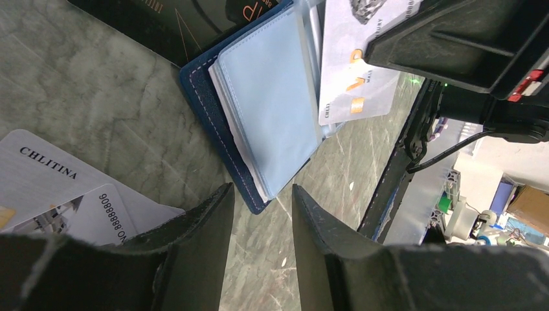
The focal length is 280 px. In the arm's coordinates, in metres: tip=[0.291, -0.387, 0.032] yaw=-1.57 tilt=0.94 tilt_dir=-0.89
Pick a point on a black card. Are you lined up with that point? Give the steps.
Black card: at (178, 27)
Spot straight below the gripper: (247, 183)
Error right in the image ≈ -0.033 m
Error up in the image ≈ 0.078 m
Image right, in the arm's axes = (cos(yaw), sin(yaw)) = (cos(-1.57), sin(-1.57)) = (0.001, -1.000)
Image up, in the arm's axes = (-sin(yaw), cos(yaw)) = (1.000, 0.001)
Move = error right · image right + error up · image up = -0.033 · (0.001, -1.000) + 0.078 · (1.000, 0.001) = (0.078, 0.033) m
Target = tip + move = (0.291, -0.387) + (0.078, 0.033) = (0.369, -0.354) m
Distance to move = √(0.078² + 0.033²) = 0.085 m
Lined up (within 0.02 m)? 0.085 ≥ 0.02, so no
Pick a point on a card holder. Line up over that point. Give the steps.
Card holder: at (195, 80)
Spot straight below the gripper: (247, 183)
Error right in the image ≈ -0.030 m
Error up in the image ≈ 0.058 m
Image right, in the arm's axes = (cos(yaw), sin(yaw)) = (cos(-1.57), sin(-1.57)) = (0.001, -1.000)
Image up, in the arm's axes = (-sin(yaw), cos(yaw)) = (1.000, 0.001)
Move = error right · image right + error up · image up = -0.030 · (0.001, -1.000) + 0.058 · (1.000, 0.001) = (0.058, 0.030) m
Target = tip + move = (0.291, -0.387) + (0.058, 0.030) = (0.349, -0.357) m
Distance to move = √(0.058² + 0.030²) = 0.065 m
Lined up before moving (within 0.02 m)? 0.065 ≥ 0.02, so no
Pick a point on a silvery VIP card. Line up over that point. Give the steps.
Silvery VIP card: at (90, 218)
Spot straight below the gripper: (247, 183)
Error right in the image ≈ -0.076 m
Error up in the image ≈ 0.009 m, after correcting for the viewing angle (in raw pixels, the point is below the landing spot)
Image right, in the arm's axes = (cos(yaw), sin(yaw)) = (cos(-1.57), sin(-1.57)) = (0.001, -1.000)
Image up, in the arm's axes = (-sin(yaw), cos(yaw)) = (1.000, 0.001)
Move = error right · image right + error up · image up = -0.076 · (0.001, -1.000) + 0.009 · (1.000, 0.001) = (0.009, 0.076) m
Target = tip + move = (0.291, -0.387) + (0.009, 0.076) = (0.300, -0.311) m
Distance to move = √(0.009² + 0.076²) = 0.077 m
Lined up before moving (within 0.02 m)? 0.077 ≥ 0.02, so no
